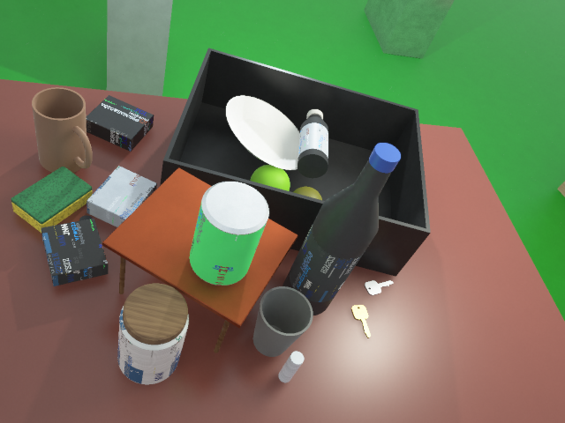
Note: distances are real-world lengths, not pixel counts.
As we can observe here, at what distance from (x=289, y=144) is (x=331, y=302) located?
0.30 metres

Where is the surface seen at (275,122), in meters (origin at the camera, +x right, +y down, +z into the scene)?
(-0.012, -0.163, 0.937)

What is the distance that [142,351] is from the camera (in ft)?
1.83

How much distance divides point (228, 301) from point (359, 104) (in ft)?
1.69

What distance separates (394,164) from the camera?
55.7 cm

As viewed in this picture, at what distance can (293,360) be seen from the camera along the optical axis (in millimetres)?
641

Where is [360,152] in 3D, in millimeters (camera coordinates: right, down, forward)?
(155, -118, 1028)

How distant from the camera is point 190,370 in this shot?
66.0cm

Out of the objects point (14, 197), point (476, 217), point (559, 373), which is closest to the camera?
point (14, 197)

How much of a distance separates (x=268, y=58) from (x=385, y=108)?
162.0 cm

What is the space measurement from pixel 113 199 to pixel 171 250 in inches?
7.54

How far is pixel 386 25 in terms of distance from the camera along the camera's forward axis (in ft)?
9.05

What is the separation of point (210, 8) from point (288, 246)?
7.403 feet

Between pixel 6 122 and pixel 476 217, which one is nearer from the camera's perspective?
pixel 6 122

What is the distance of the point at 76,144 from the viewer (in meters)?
0.77

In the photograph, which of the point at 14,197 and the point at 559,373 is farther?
the point at 559,373

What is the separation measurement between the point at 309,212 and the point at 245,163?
0.21m

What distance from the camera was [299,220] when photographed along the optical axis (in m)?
0.78

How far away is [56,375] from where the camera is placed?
0.61 metres

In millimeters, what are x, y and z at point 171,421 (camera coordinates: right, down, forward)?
(-133, 252, 615)

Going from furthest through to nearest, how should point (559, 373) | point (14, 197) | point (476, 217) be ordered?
point (476, 217) → point (559, 373) → point (14, 197)

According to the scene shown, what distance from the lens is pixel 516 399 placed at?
2.501 feet
